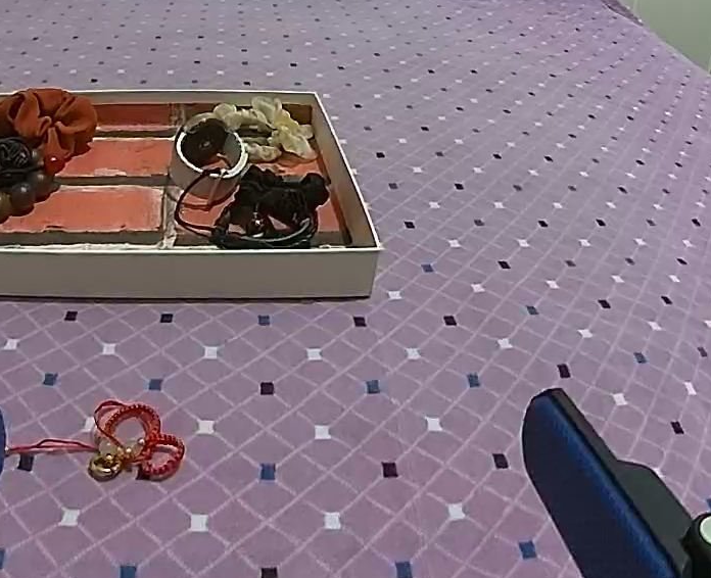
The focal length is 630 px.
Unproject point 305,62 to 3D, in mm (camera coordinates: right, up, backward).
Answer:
(-51, 251, -670)

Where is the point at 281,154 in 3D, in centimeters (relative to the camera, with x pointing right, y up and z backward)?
(-5.9, 10.8, -49.7)

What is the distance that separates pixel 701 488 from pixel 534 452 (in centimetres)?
22.2

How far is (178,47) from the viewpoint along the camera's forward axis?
2.206ft

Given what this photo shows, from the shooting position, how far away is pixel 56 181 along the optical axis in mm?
423

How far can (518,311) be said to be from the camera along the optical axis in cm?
37.0

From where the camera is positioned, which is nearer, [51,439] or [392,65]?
[51,439]

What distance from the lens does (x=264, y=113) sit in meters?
0.492

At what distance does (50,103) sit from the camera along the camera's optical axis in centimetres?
45.3

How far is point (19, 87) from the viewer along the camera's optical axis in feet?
1.801

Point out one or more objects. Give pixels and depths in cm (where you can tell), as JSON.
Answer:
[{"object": "red cord charm", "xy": [130, 449]}, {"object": "tray", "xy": [104, 276], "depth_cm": 32.4}, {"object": "bedspread", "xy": [564, 286], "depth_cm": 39.4}]

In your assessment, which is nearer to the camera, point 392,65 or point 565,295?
point 565,295

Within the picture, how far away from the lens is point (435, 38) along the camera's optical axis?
82.3 cm

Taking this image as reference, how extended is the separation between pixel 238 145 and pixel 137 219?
10.4 cm

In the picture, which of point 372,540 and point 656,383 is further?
point 656,383

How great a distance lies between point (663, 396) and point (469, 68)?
502 mm

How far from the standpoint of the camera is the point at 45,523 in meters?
0.220

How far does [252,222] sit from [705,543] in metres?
0.356
